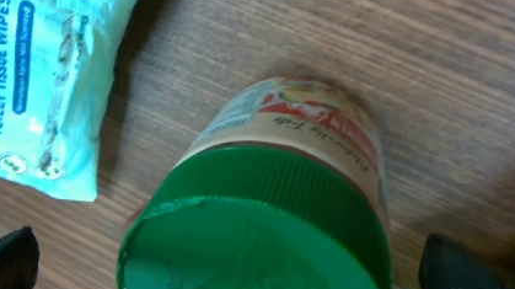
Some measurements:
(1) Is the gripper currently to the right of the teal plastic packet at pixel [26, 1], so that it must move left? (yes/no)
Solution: Yes.
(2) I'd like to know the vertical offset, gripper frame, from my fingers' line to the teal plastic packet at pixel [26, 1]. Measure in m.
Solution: up: 0.048
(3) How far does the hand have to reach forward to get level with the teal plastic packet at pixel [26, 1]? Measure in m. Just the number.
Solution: 0.059
